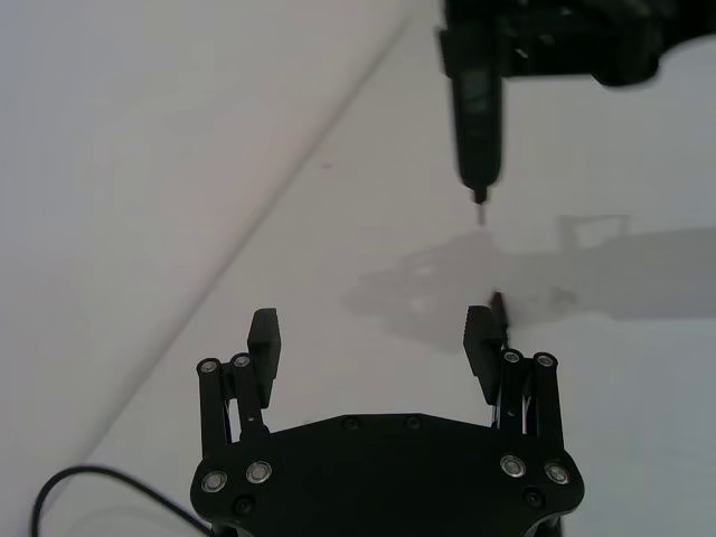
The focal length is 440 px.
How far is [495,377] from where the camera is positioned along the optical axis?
14.0 cm

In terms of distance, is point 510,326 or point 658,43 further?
point 510,326

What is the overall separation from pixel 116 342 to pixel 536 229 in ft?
1.132

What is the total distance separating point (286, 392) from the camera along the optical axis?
0.307m

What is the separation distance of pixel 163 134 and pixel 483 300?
12.12 inches

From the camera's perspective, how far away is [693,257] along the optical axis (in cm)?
26.9

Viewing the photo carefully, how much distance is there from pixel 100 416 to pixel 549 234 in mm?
378

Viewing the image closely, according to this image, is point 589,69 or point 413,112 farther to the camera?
point 413,112

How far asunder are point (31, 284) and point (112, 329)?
0.071 metres

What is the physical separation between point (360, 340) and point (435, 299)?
61 millimetres

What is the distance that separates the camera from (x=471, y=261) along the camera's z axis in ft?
1.059

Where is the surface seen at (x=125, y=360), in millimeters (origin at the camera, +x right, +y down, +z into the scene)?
(-196, 77, 370)

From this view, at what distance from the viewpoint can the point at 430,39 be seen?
2.018 ft

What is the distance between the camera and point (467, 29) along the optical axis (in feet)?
0.532

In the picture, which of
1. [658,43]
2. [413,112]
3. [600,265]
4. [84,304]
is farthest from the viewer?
[413,112]

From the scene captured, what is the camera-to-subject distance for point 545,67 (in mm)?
157

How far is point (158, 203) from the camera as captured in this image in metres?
0.388

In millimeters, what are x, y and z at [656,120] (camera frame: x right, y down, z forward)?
(249, -125, 362)

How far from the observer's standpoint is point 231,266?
1.420ft

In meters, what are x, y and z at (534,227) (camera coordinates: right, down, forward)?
(0.131, -0.031, 0.325)

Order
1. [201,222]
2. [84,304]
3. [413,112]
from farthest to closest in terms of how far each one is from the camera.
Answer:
1. [413,112]
2. [201,222]
3. [84,304]

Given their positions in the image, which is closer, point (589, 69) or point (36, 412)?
point (589, 69)

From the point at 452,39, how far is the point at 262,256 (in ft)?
0.962
